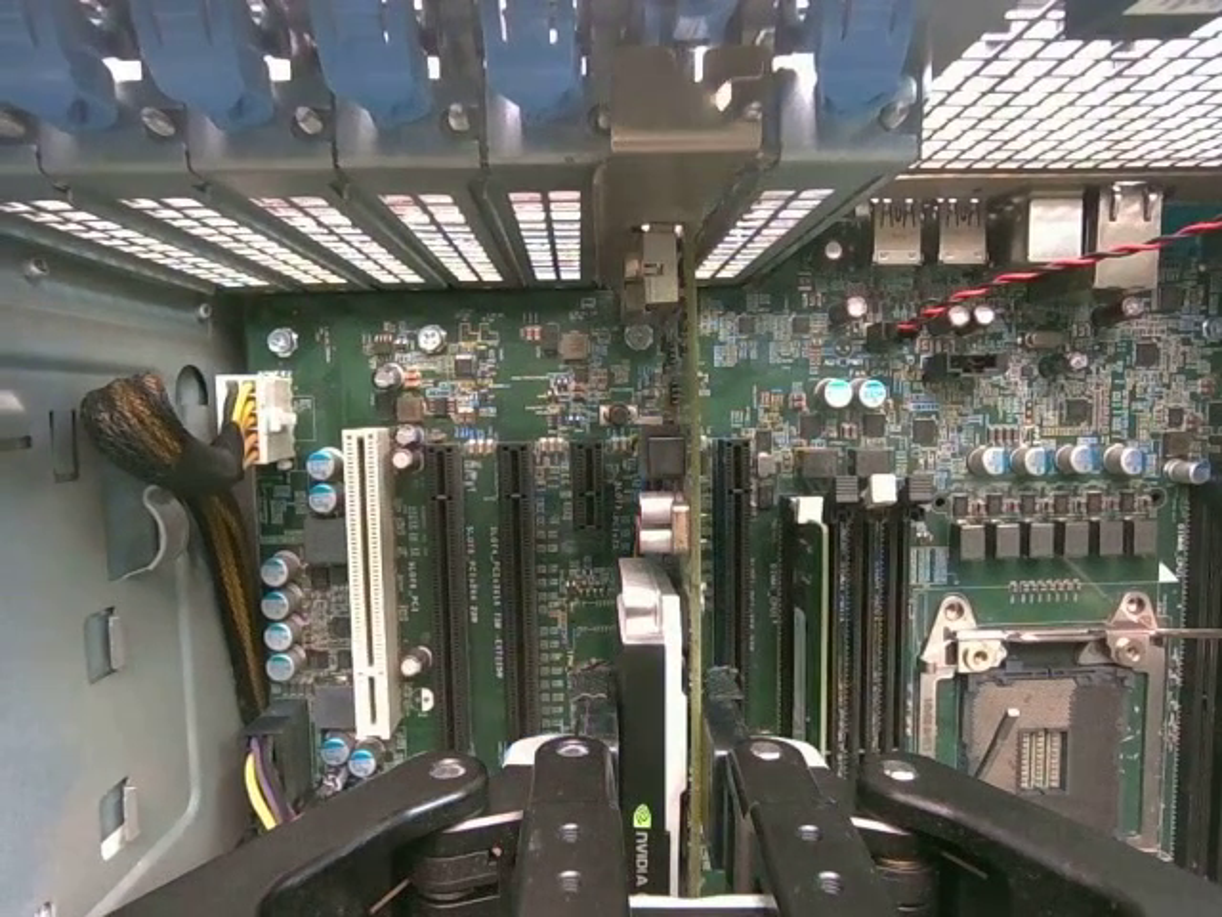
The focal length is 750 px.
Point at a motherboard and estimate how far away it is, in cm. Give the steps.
Location: (944, 520)
Edges: (259, 511), (1188, 550)
Size in the image = √((1188 − 259)² + (550 − 511)²) = 930 px
Real size ≈ 27.6 cm
Distance from the camera = focal length × real size / size in the image = 750 × 27.6 / 930 = 22.3 cm
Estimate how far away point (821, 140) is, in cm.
10.5
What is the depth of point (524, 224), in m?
0.138
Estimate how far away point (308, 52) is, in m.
0.098
